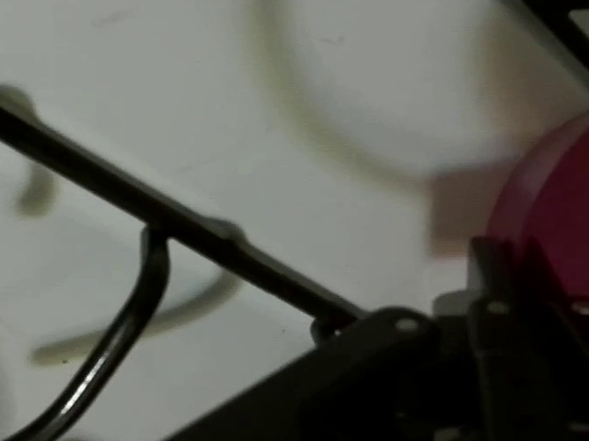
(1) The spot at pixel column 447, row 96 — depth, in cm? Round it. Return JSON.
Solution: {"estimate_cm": 18}
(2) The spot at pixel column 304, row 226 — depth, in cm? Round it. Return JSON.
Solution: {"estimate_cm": 19}
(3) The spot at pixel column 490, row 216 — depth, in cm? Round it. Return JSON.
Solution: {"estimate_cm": 20}
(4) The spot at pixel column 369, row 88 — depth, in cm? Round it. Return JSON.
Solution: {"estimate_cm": 18}
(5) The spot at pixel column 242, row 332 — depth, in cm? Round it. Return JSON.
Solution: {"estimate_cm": 22}
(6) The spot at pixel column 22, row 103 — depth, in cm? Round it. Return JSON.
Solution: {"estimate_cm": 16}
